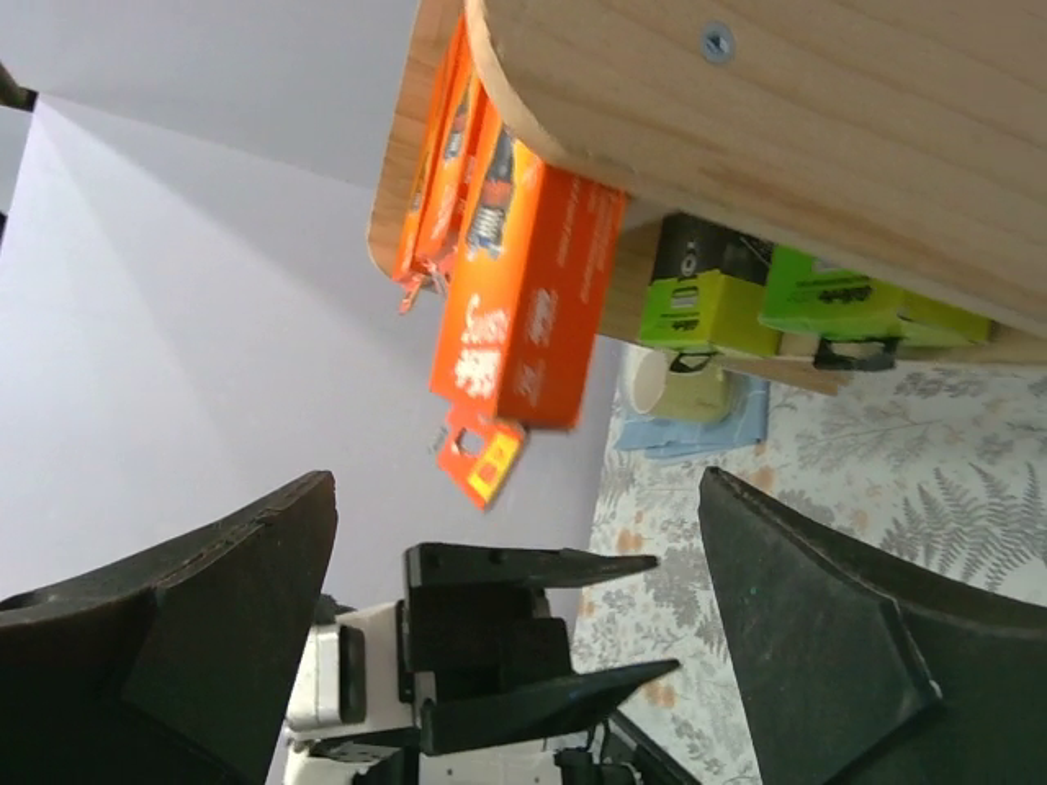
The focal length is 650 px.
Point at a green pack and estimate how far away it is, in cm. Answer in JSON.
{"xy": [820, 298], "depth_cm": 32.3}
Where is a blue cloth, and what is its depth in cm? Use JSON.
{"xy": [663, 440], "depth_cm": 93.0}
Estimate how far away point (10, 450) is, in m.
0.89
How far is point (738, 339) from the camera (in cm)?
41.4
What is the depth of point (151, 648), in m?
0.07
